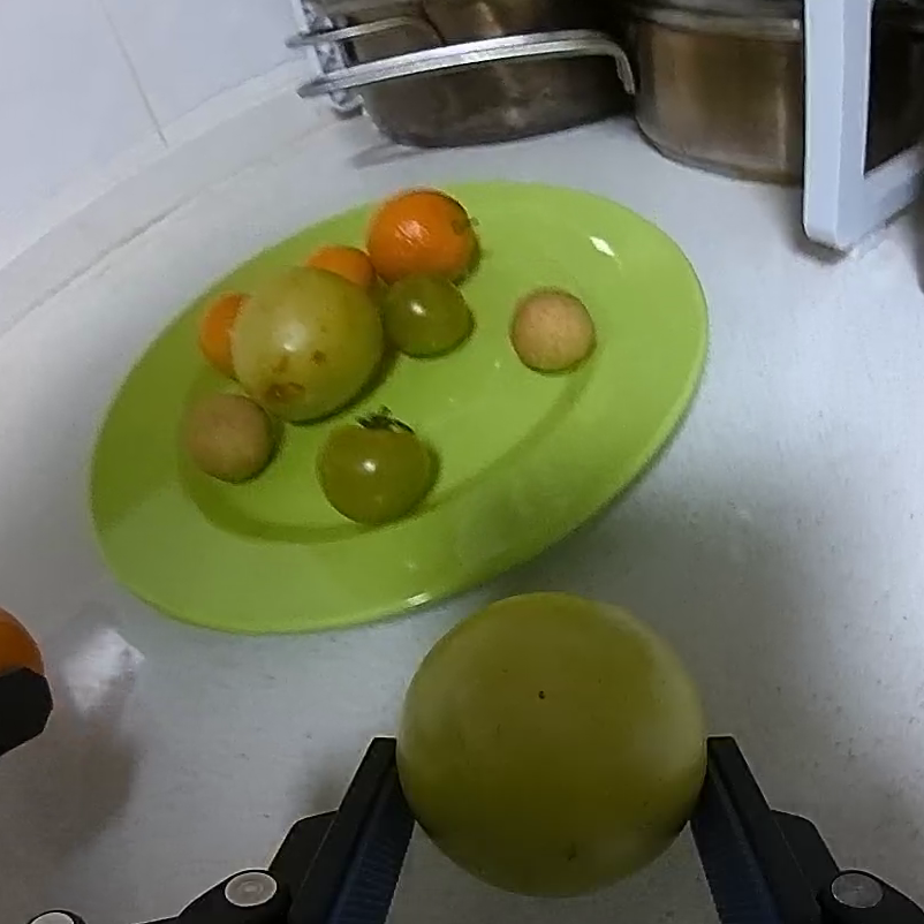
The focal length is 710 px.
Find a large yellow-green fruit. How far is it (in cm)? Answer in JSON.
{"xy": [551, 755], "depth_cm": 9.2}
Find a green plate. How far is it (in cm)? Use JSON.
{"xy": [538, 453], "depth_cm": 19.2}
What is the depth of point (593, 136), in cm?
34.6
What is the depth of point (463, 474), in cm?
20.2
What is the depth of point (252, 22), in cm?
36.2
